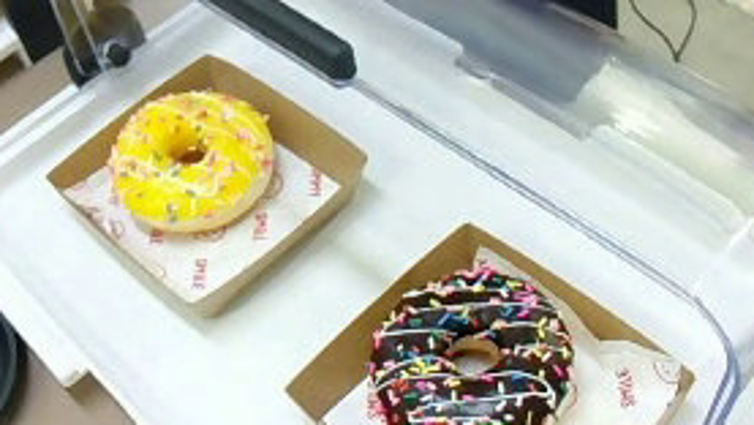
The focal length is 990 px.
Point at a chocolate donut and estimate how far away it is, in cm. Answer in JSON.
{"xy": [488, 314], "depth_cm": 43.7}
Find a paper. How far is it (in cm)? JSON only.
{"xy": [191, 265], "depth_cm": 53.1}
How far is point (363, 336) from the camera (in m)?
0.457
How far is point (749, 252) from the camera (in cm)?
30.7
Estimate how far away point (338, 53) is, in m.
0.347
